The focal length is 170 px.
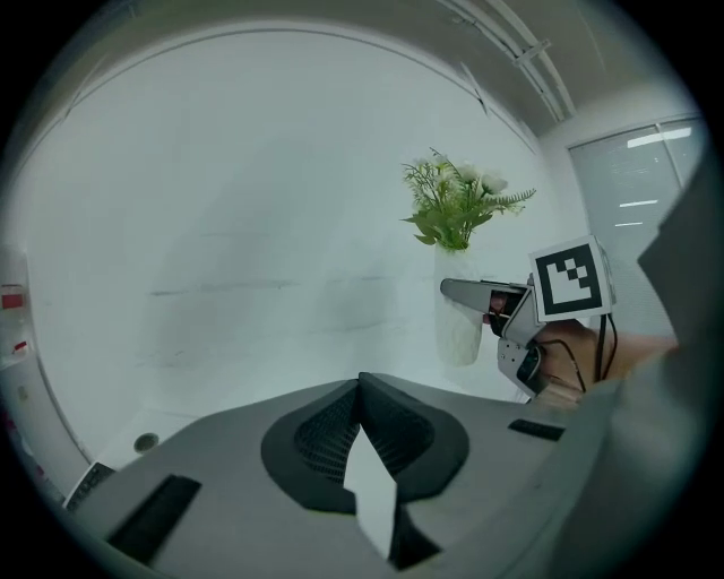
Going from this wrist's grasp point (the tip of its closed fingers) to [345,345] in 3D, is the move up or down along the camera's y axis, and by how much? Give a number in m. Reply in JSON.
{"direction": "down", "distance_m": 0.079}

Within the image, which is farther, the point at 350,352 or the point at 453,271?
the point at 350,352

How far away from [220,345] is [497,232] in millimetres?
1012

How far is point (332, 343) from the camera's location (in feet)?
1.258

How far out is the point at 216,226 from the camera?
292 mm

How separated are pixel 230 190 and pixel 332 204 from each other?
0.794 ft

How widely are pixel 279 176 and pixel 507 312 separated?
1.622ft

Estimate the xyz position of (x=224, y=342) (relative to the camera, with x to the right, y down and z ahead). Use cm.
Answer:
(-30.3, 11.4, 30.5)

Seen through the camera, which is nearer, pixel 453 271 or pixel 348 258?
pixel 453 271

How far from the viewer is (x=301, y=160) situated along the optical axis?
0.346m

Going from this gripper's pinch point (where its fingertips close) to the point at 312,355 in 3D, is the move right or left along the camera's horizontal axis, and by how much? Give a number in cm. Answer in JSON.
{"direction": "left", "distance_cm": 12.4}

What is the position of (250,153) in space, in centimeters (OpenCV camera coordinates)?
(-27.4, -33.4, 30.3)

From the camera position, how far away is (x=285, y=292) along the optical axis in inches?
13.70

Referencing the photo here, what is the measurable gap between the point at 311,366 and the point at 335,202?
1.285ft

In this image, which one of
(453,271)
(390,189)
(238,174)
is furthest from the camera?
(390,189)

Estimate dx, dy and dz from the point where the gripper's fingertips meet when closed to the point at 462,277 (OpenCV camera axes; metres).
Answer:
(0.132, -0.071, 0.112)

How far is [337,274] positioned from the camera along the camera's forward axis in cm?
38.5

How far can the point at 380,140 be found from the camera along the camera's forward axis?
1.356 ft

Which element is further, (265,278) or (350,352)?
(350,352)

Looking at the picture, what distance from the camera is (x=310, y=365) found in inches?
14.46

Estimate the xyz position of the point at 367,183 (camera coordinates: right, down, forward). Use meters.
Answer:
(0.010, -0.279, 0.403)

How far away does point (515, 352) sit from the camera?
0.479 ft

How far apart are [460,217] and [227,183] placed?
0.475 m

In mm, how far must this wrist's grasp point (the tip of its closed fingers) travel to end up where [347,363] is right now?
317

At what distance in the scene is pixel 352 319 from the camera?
399mm

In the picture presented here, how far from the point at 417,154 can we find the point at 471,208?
42.5 cm

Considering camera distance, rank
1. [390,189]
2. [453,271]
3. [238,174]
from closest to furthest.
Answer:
[453,271] → [238,174] → [390,189]
